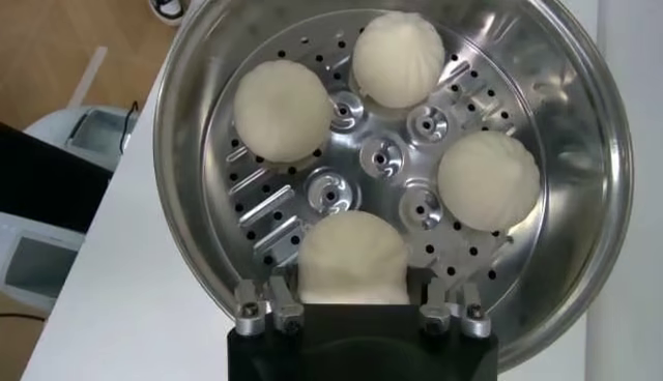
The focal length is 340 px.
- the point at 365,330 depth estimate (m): 0.150
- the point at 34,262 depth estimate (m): 0.867
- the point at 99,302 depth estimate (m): 0.376
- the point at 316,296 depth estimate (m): 0.220
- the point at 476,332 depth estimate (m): 0.147
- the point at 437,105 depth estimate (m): 0.290
